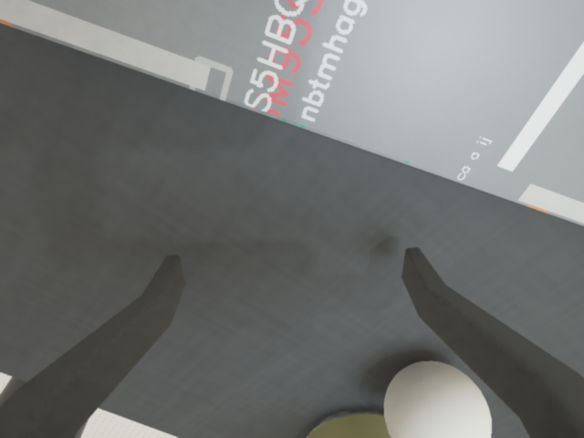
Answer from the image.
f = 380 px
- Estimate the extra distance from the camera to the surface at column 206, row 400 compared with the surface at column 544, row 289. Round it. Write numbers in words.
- Three centimetres
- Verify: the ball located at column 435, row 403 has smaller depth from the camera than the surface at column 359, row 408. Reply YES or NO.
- YES
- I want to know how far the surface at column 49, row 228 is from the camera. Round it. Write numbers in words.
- Twelve centimetres
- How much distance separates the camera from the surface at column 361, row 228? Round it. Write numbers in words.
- Thirteen centimetres
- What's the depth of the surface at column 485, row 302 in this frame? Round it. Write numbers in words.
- Fifteen centimetres
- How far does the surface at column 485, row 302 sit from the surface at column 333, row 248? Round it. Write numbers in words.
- Seven centimetres
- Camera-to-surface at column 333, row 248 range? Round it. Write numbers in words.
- Thirteen centimetres
